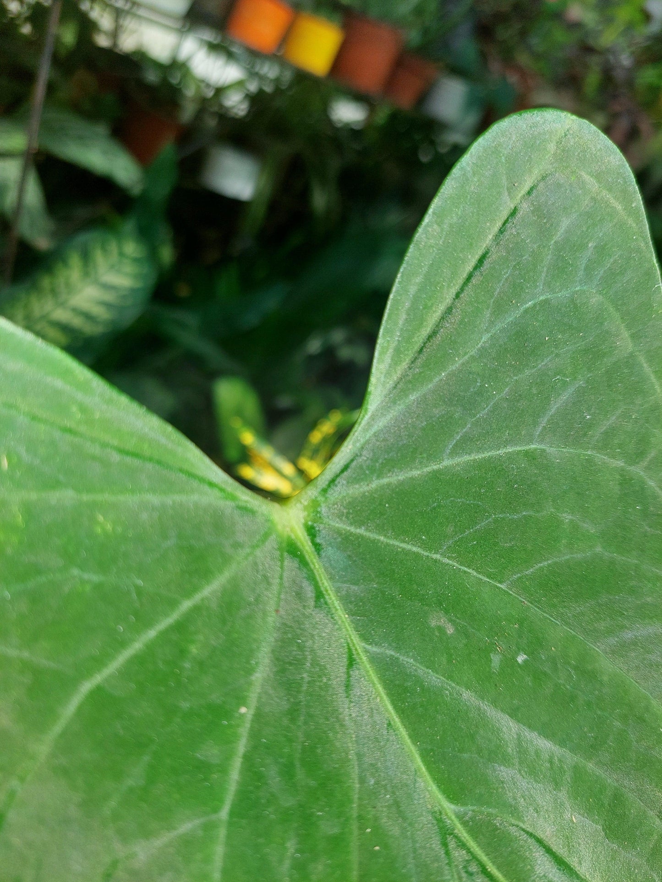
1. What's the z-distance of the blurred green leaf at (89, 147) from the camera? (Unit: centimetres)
120 centimetres
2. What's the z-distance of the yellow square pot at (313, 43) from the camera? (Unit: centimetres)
134 centimetres
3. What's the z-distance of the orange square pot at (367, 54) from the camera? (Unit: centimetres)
140 centimetres
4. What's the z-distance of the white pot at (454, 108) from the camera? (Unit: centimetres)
155 centimetres
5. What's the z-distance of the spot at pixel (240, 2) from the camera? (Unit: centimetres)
126 centimetres
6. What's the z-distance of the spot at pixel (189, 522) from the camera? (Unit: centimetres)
70 centimetres
